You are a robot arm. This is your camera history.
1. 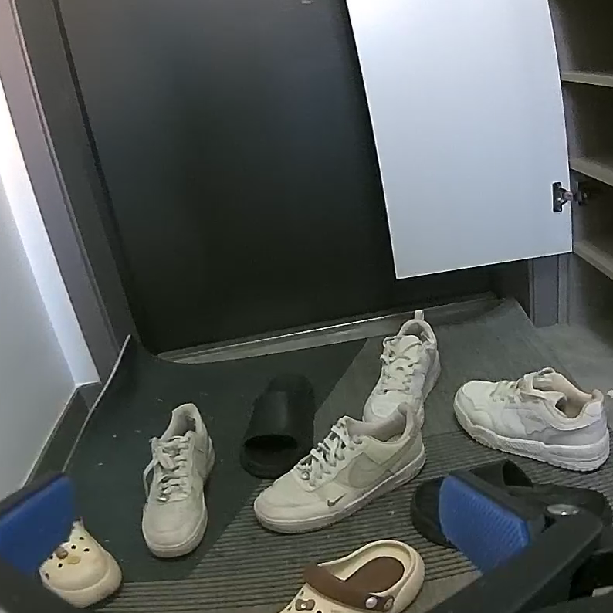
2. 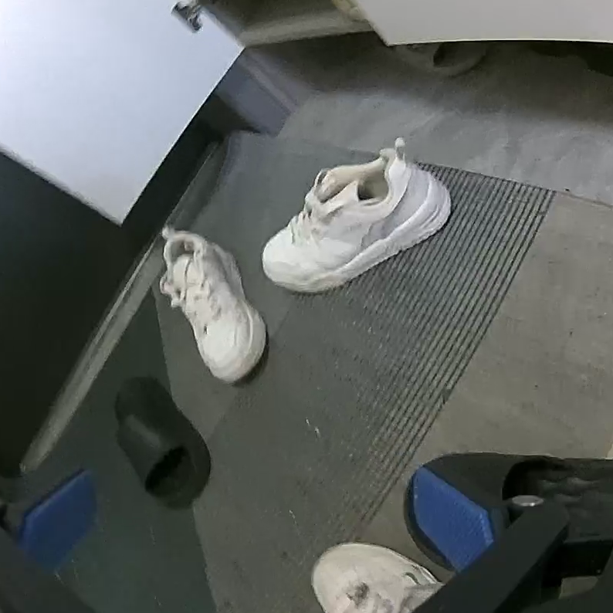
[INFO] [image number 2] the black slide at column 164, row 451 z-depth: 817 mm
